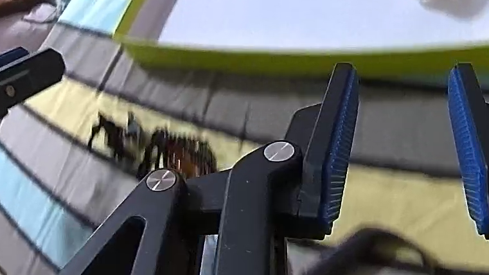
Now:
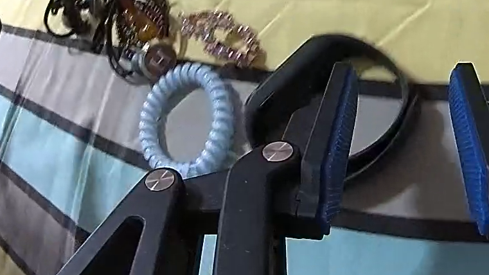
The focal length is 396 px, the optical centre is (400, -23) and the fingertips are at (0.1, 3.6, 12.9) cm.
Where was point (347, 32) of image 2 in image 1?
[383, 222]
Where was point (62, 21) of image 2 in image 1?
[103, 143]
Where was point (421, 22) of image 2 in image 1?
[448, 215]
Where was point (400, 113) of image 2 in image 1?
out of view
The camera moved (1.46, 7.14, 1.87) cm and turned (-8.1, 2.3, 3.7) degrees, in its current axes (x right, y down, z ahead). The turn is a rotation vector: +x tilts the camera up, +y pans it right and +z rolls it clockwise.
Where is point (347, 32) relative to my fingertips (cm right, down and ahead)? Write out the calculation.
Match in image 1: (383, 222)
Lens distortion: too large to triangulate
Depth by eye ≈ 16.6 cm
Right of the camera = (x - centre x) · depth / focal length = (347 - 400) · 16.6 / 396 = -2.2 cm
Down from the camera = (y - centre y) · depth / focal length = (32 - (-23)) · 16.6 / 396 = 2.3 cm
From the fingertips = (right, down, depth) - fingertips = (-2.2, 2.3, 16.6) - (0.1, 3.6, 12.9) = (-2.3, -1.3, 3.7) cm
Would closing now pinch that exact spot? no
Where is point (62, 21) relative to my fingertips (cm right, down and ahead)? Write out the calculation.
Match in image 1: (103, 143)
Lens distortion: too large to triangulate
Depth by eye ≈ 20.1 cm
Right of the camera ≈ -23.8 cm
Down from the camera ≈ 3.1 cm
From the fingertips = (right, down, depth) - fingertips = (-23.8, 3.1, 20.1) - (0.1, 3.6, 12.9) = (-23.9, -0.5, 7.2) cm
Would closing now pinch that exact spot? no
